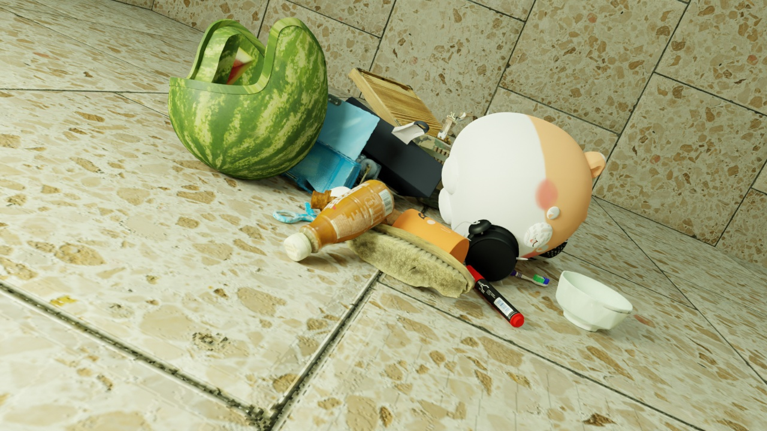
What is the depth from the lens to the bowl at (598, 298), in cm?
86.5
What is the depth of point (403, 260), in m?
0.73
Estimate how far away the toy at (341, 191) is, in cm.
82.7
